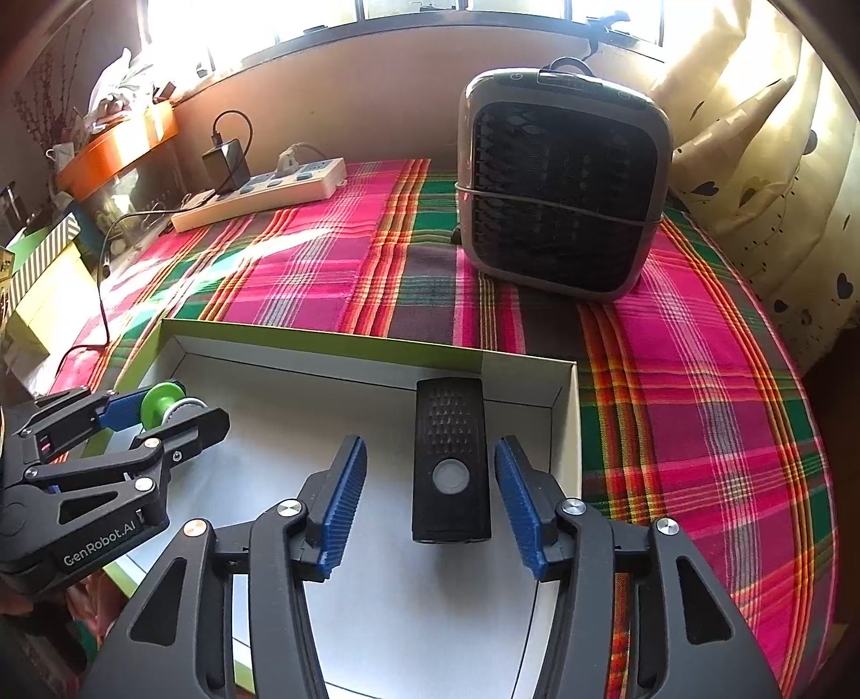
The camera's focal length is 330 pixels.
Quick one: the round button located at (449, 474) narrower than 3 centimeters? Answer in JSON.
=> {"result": true}
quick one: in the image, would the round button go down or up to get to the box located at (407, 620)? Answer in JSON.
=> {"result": "down"}
